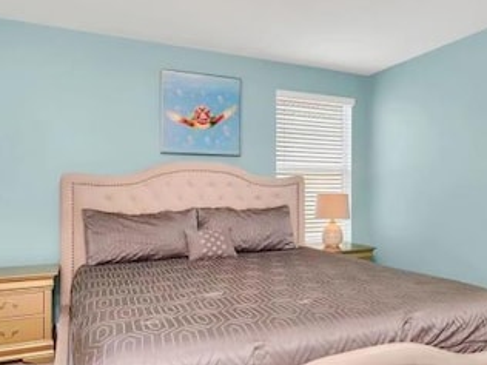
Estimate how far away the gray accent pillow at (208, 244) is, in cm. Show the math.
Opposite edges: (187, 245), (232, 241)
Physical size ≈ 32.8 cm
Size in the image = √((232 - 187)² + (245 - 241)²) = 45 px
Focal length ≈ 420 px
Distance = focal length · physical size / size in the image = 420 · 32.8 / 45 = 306.1 cm
